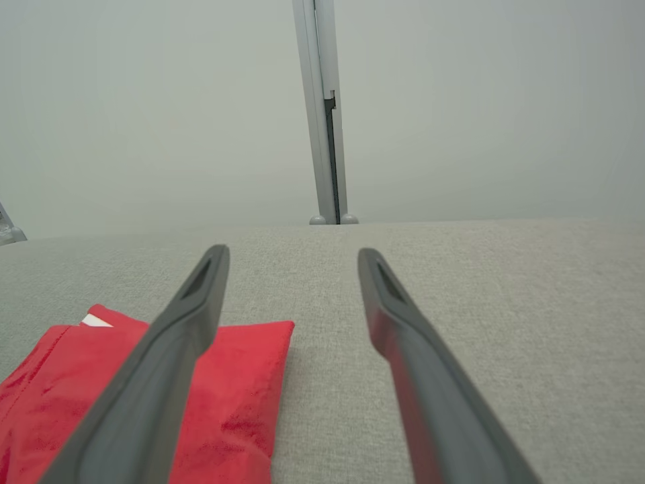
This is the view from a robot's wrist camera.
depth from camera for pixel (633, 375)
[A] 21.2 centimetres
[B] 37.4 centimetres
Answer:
[A] 21.2 centimetres
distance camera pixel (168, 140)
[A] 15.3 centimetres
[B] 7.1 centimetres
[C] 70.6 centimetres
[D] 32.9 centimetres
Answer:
[C] 70.6 centimetres
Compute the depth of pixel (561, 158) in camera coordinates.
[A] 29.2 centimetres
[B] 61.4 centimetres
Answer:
[B] 61.4 centimetres
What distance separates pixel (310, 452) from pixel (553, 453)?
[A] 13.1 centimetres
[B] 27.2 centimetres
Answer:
[A] 13.1 centimetres
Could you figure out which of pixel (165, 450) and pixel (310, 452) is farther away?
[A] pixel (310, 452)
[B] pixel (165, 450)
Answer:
[A] pixel (310, 452)
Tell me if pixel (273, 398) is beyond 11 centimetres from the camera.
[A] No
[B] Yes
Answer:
[B] Yes
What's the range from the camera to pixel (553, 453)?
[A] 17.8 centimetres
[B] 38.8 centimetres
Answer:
[A] 17.8 centimetres
